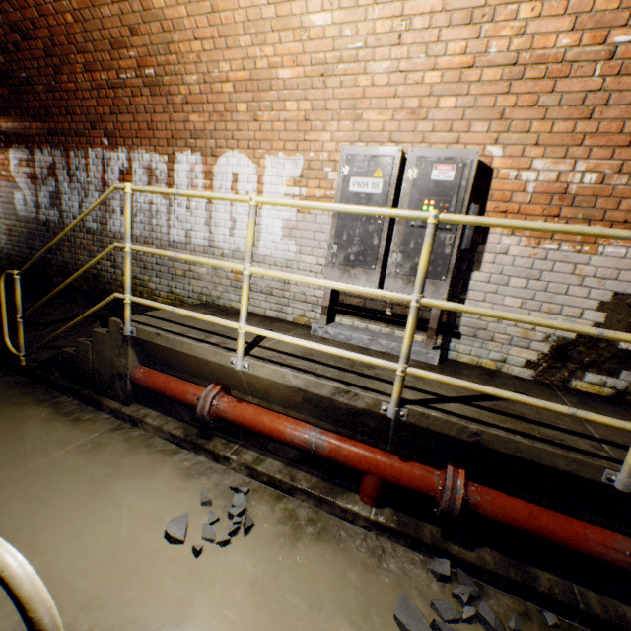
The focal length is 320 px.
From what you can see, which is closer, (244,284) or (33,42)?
(244,284)

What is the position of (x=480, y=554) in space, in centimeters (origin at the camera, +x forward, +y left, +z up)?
(208, -109, -158)

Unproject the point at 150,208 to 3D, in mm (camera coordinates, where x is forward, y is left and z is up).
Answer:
(4461, 2335, 1513)

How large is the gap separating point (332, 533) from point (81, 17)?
19.4ft

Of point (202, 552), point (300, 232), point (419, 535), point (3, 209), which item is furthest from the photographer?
point (3, 209)

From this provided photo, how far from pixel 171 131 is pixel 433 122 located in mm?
3191

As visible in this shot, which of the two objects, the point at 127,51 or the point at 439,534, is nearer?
the point at 439,534

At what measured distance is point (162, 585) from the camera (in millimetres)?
1765

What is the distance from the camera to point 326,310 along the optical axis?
11.2 ft

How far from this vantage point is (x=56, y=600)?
5.34 feet

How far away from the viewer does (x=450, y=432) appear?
204cm

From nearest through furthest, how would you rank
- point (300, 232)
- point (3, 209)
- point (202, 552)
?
point (202, 552)
point (300, 232)
point (3, 209)

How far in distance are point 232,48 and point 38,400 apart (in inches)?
164

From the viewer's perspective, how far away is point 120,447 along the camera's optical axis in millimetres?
2781

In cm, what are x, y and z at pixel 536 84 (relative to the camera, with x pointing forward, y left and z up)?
(254, -178, 186)

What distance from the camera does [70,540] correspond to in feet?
6.34

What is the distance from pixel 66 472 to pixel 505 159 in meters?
4.45

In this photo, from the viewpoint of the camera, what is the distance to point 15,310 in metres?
5.12

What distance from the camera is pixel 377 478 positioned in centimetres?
228

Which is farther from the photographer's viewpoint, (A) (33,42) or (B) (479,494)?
(A) (33,42)

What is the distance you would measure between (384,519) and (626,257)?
2880 millimetres

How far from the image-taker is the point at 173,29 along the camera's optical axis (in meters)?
3.37

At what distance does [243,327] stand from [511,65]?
3006 mm
